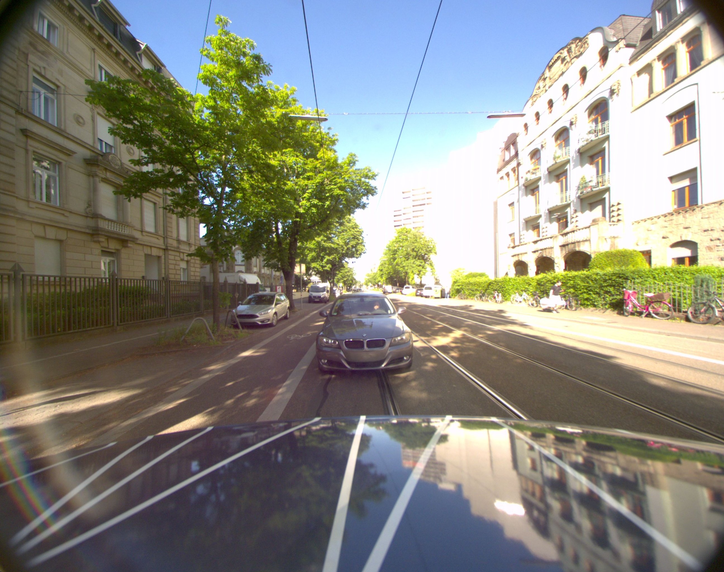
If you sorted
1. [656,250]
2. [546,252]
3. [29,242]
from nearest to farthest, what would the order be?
1. [29,242]
2. [656,250]
3. [546,252]

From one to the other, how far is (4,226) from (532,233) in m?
34.5

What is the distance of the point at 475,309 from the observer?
17851mm

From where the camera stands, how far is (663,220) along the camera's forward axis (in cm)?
1439

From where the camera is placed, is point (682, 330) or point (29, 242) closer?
point (682, 330)

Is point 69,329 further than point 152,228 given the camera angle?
No

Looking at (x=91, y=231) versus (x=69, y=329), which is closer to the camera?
(x=69, y=329)

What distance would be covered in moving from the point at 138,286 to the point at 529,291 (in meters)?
23.6

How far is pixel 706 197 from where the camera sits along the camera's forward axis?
12.6 meters

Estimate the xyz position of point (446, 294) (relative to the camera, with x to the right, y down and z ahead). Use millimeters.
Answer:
(9591, 655, 29479)

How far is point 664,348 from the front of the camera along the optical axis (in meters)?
6.43

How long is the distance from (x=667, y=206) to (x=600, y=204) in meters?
3.97

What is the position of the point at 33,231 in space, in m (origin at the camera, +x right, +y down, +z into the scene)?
(-14.84, -2.58, 11.42)

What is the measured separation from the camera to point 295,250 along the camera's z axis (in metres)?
16.3

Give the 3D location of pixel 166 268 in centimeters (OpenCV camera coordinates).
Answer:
(-1490, -156, 1929)

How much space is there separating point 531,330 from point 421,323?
13.4ft

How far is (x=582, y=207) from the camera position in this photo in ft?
62.6

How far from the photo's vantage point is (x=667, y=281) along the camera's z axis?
427 inches

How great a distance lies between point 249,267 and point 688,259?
3923 centimetres

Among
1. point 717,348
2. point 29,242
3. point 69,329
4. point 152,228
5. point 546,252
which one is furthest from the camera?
point 546,252

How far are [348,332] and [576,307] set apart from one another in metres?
14.3

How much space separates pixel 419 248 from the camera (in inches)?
1708

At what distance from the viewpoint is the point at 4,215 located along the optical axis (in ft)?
33.6
